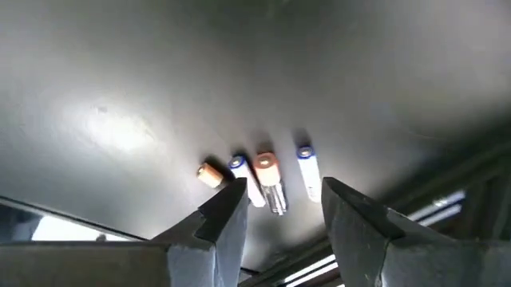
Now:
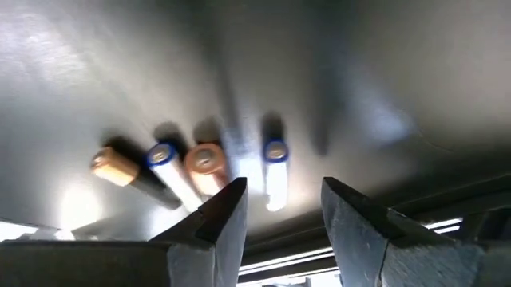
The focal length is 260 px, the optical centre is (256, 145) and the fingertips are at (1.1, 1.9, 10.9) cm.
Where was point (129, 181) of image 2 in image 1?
[217, 184]
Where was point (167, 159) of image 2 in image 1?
[240, 165]
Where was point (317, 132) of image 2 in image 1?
[331, 138]
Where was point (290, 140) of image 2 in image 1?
[315, 145]
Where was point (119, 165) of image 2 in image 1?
[212, 174]
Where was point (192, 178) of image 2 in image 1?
[255, 178]
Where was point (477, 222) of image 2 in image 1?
[477, 190]
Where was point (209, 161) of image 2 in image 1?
[267, 162]
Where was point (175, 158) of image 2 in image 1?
[245, 164]
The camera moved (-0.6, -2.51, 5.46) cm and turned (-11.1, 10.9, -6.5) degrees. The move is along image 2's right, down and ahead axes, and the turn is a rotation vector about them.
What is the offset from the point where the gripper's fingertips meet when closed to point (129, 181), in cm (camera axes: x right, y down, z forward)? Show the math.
In image 1: (217, 184)
Lens distortion: small
With the camera's turn undone = (217, 184) rotated by (11.1, -10.9, 6.5) degrees = (163, 126)
Parallax in y = 126 - 181 = -55 px
Pixels from centre = 126 - 145 = -19 px
Depth = (focal length * move down - pixels from centre * move ahead) / parallax = (260 * (-2.51) - (-19) * 5.46) / (-55) = (-652.6 - (-103.74)) / (-55) = -548.86 / (-55) = 10.0 cm
Right of the camera = (x - centre x) * depth / focal length = (129 - 256) * 10.0 / 260 = -4.9 cm
Down from the camera = (y - centre y) * depth / focal length = (181 - 145) * 10.0 / 260 = 1.4 cm
From the fingertips = (right, down, depth) - fingertips = (-4.9, 1.4, 10.0) - (1.1, 1.9, 10.9) = (-6.0, -0.5, -0.9) cm
Between the fingers? no
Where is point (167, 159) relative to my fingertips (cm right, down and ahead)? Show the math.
In image 1: (240, 165)
Lens distortion: small
With the camera's turn undone = (240, 165) rotated by (11.1, -10.9, 6.5) degrees = (190, 109)
Parallax in y = 109 - 159 = -50 px
Pixels from centre = 109 - 145 = -36 px
Depth = (focal length * move down - pixels from centre * move ahead) / parallax = (260 * (-2.51) - (-36) * 5.46) / (-50) = (-652.6 - (-196.56)) / (-50) = -456.04 / (-50) = 9.1 cm
Right of the camera = (x - centre x) * depth / focal length = (167 - 256) * 9.1 / 260 = -3.1 cm
Down from the camera = (y - centre y) * depth / focal length = (159 - 145) * 9.1 / 260 = 0.5 cm
From the fingertips = (right, down, depth) - fingertips = (-3.1, 0.5, 9.1) - (1.1, 1.9, 10.9) = (-4.2, -1.4, -1.8) cm
Between the fingers? no
